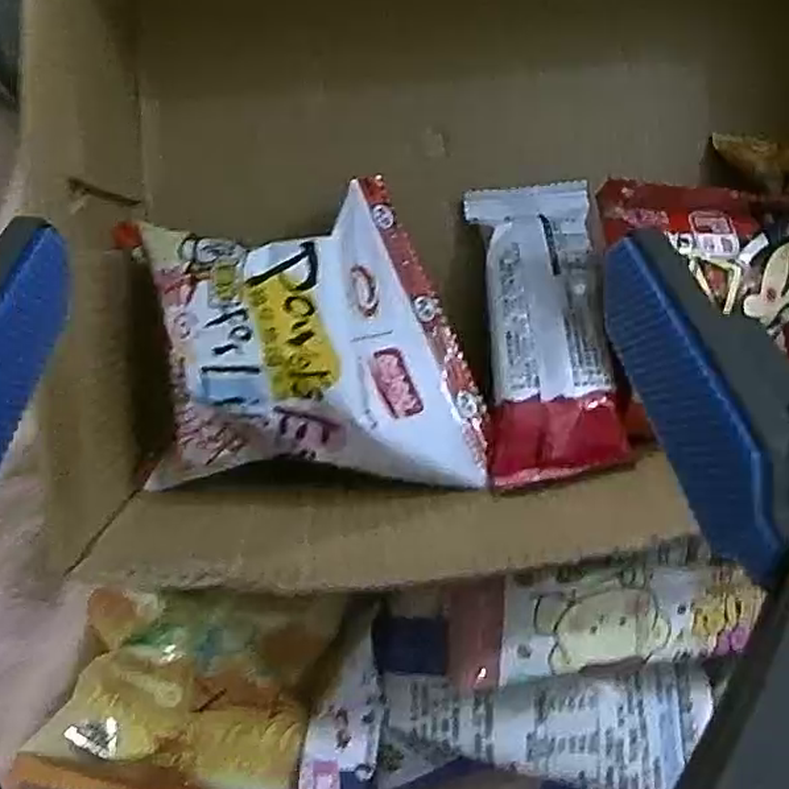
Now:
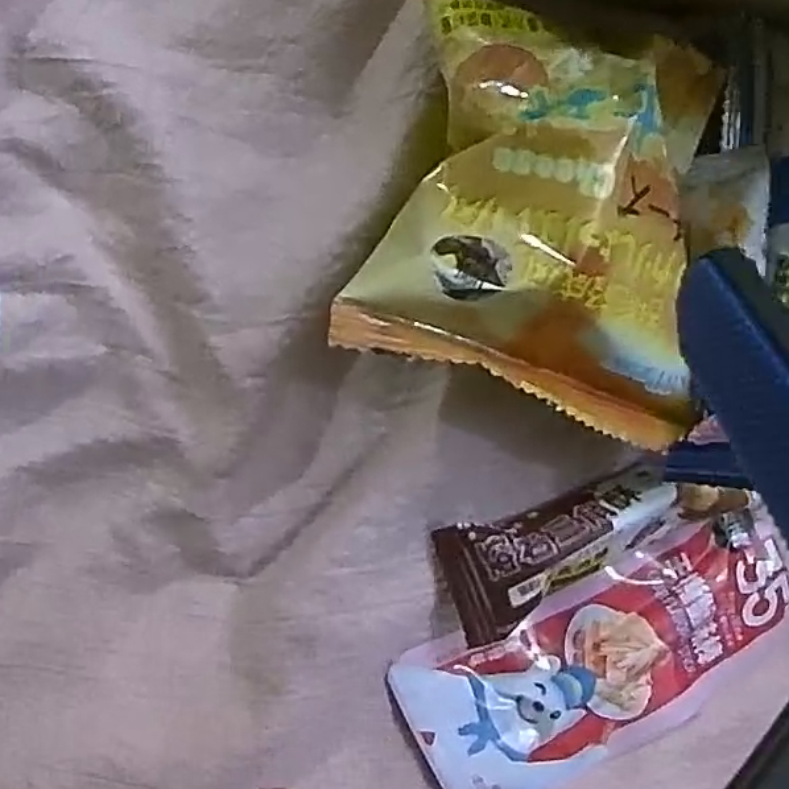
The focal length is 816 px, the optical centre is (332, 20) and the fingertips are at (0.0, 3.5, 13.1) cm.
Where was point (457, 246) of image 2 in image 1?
[88, 725]
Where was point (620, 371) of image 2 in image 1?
out of view
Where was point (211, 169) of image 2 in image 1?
out of view
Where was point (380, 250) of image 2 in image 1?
[55, 717]
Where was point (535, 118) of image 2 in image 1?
[130, 645]
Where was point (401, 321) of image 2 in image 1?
[61, 769]
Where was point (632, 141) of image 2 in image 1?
[196, 665]
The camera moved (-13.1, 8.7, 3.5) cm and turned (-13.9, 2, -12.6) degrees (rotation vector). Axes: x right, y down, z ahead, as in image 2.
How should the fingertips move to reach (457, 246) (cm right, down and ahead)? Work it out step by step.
In image 1: (88, 725)
Lens distortion: too large to triangulate
Depth ≈ 15.0 cm
Right of the camera ≈ 2.4 cm
Down from the camera ≈ 4.3 cm
From the fingertips = (right, down, depth) - fingertips = (2.4, 4.3, 15.0) - (0.0, 3.5, 13.1) = (2.4, 0.8, 1.9) cm
Is that point where the fingertips would close? no
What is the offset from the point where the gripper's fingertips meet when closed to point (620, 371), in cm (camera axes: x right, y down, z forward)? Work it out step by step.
In image 1: out of view, so can't triangulate
Depth ≈ 14.8 cm
Right of the camera ≈ 5.9 cm
Down from the camera ≈ 7.2 cm
From the fingertips = (right, down, depth) - fingertips = (5.9, 7.2, 14.8) - (0.0, 3.5, 13.1) = (5.9, 3.7, 1.7) cm
Is that point where the fingertips would close? no
